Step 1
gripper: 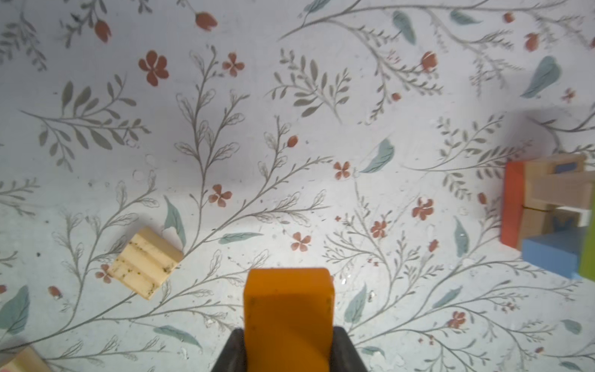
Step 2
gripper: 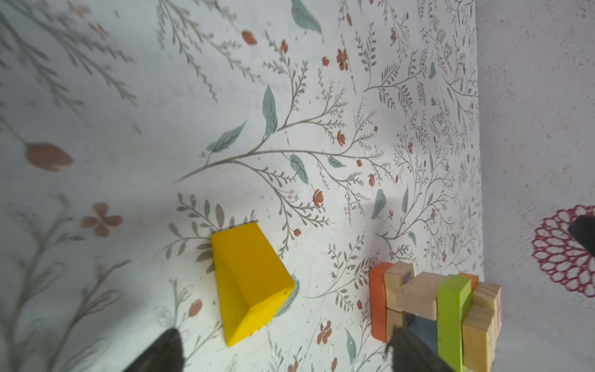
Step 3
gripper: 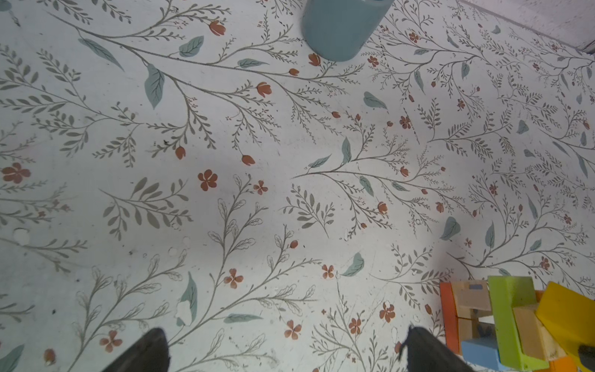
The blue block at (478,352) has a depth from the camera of 20.3 centimetres.
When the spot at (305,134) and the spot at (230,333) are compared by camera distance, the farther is the spot at (305,134).
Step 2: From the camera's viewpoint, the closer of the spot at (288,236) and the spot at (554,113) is the spot at (288,236).
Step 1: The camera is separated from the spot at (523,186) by 18.2 centimetres.
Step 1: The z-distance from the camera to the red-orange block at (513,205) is 19.0 centimetres.
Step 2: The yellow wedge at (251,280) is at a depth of 11.8 centimetres.
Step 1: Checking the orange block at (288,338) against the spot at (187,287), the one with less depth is the orange block at (288,338).
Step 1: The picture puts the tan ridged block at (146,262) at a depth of 14.8 centimetres.
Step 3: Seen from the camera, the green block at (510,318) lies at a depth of 18.7 centimetres.
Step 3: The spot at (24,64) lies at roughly 19.4 centimetres from the camera.
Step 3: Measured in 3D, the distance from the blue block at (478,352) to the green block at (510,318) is 3.9 centimetres.
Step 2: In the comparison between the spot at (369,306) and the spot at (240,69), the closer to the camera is the spot at (240,69).
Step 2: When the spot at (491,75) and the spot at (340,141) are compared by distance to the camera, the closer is the spot at (340,141).
